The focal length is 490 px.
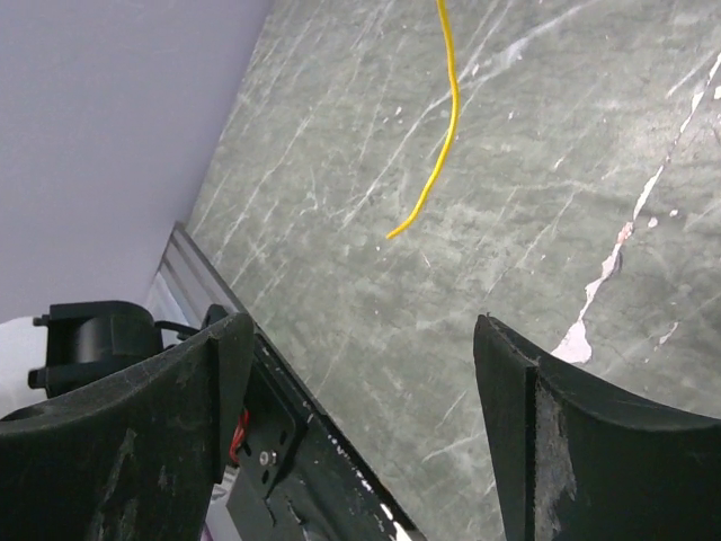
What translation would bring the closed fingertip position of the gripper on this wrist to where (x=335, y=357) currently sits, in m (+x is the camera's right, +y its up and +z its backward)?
(-0.019, -0.044, -0.199)

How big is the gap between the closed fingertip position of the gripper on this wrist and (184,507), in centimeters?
6.9

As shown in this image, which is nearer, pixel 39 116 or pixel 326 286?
pixel 326 286

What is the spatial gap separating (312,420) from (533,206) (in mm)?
212

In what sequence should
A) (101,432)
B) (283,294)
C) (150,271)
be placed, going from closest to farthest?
(101,432), (283,294), (150,271)

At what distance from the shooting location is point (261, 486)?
37.0cm

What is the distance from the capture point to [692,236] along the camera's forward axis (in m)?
0.193

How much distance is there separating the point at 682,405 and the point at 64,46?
60.4cm

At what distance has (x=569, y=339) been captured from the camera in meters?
0.223

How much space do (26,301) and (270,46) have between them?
414mm

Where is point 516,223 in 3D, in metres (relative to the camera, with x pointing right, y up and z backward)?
(0.084, 0.025, -0.258)

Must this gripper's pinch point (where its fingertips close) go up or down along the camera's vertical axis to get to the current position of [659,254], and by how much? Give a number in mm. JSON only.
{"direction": "up", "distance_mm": 25}

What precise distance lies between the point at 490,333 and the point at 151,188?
58.0cm

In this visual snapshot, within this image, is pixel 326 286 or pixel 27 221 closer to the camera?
pixel 326 286

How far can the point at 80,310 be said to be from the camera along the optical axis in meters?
0.341

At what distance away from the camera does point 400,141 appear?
345 mm

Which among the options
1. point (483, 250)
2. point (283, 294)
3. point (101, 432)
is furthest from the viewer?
point (283, 294)

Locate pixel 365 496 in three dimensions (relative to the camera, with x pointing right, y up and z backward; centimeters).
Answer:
(0.3, -13.8, -29.9)

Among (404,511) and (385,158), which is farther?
(385,158)

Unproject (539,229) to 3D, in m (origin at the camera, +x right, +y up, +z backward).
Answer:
(0.092, 0.021, -0.247)

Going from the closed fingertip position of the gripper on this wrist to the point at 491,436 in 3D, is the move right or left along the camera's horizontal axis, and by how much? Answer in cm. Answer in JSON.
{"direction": "right", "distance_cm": 3.3}

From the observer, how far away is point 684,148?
201mm

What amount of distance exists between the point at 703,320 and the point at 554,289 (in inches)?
2.54

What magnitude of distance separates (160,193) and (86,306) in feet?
1.004

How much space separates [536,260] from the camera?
9.61 inches

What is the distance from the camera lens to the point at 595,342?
213 millimetres

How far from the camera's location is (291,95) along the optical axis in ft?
1.589
